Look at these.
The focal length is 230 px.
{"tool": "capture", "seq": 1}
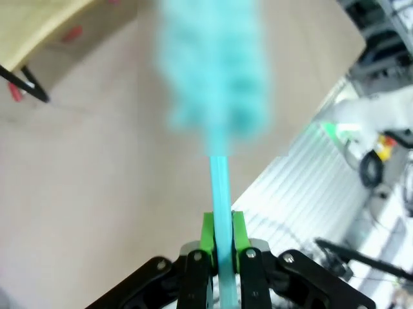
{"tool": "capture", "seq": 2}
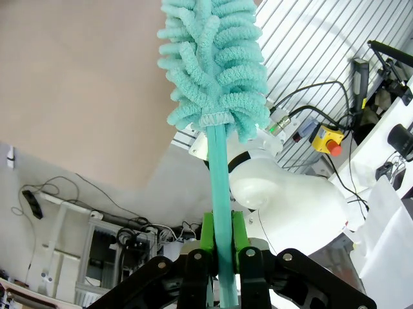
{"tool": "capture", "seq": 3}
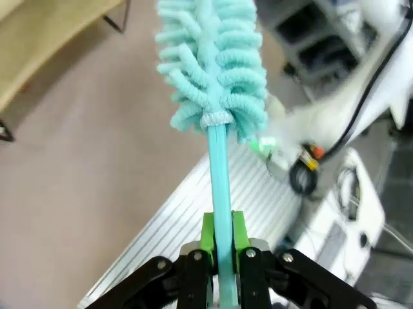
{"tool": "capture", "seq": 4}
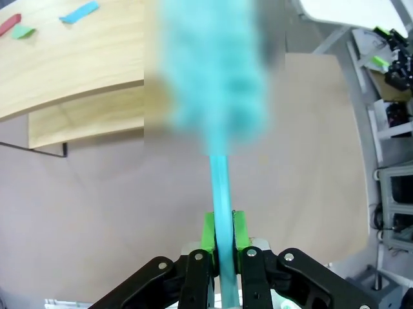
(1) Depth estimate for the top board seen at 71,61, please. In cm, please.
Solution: 20.1
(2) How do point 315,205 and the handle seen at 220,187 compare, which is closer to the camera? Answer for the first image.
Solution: handle seen at 220,187
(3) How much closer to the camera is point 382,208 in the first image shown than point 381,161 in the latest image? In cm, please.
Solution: 88.3
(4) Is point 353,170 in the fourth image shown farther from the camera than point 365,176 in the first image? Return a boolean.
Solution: False
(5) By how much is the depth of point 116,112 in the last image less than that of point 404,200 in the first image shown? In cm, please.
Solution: 32.7
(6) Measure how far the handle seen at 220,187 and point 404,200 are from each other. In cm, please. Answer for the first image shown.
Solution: 100.2
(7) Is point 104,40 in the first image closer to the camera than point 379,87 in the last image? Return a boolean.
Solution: True
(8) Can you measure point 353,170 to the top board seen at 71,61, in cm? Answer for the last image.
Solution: 69.0
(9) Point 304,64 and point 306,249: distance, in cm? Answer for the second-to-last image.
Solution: 166.1
